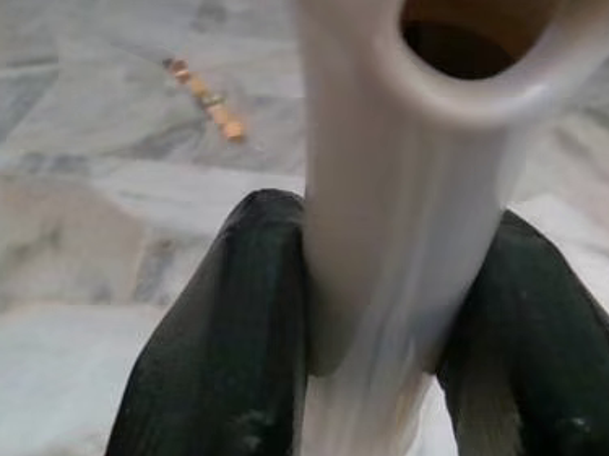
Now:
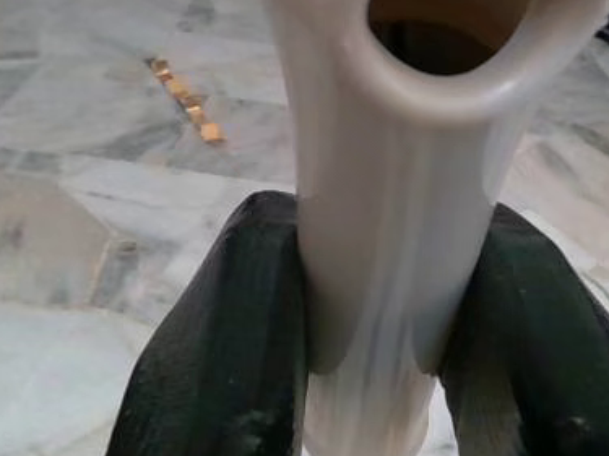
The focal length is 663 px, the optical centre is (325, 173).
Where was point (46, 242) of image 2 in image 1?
[84, 242]
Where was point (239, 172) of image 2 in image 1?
[264, 167]
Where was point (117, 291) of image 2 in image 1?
[157, 286]
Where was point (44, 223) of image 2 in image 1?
[81, 223]
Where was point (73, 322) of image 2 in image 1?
[118, 317]
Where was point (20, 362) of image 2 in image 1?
[71, 358]
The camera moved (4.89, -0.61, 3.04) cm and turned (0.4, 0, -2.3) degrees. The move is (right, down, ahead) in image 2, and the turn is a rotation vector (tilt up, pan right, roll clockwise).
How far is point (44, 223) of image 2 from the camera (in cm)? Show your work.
Same point in image 1: (81, 223)
Lens distortion: small
Without the rotation = (81, 223) rotated by (-0.4, 0, 2.3) degrees = (79, 218)
Disparity in x = 79 − 44 = 35 px
Pixels from centre = 79 − 325 = -246 px
Depth = (focal length × move right − pixels from centre × move ahead) / disparity = (663 × 4.89 − (-246) × 3.04) / 35 = (3242.07 − (-747.84)) / 35 = 3989.91 / 35 = 114.0 cm
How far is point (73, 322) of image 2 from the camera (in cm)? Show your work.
Same point in image 1: (118, 317)
Lens distortion: small
Without the rotation = (118, 317) rotated by (-0.4, 0, 2.3) degrees = (112, 313)
Disparity in x = 112 − 73 = 39 px
Pixels from centre = 112 − 325 = -213 px
Depth = (focal length × move right − pixels from centre × move ahead) / disparity = (663 × 4.89 − (-213) × 3.04) / 39 = (3242.07 − (-647.52)) / 39 = 3889.59 / 39 = 99.7 cm
